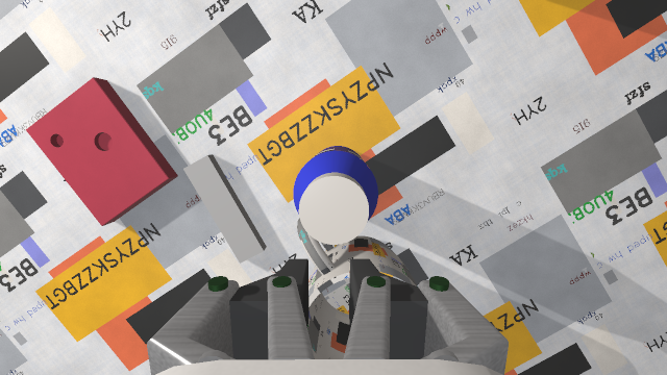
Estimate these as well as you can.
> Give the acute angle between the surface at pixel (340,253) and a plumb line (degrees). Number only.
2
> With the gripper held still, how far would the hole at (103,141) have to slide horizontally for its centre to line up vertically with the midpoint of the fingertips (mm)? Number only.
180
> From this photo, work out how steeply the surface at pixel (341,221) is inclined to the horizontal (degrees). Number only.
0
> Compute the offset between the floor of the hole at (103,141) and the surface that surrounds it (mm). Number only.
4
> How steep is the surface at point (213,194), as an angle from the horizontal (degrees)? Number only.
0
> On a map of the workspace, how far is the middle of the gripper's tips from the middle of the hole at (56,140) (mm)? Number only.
215
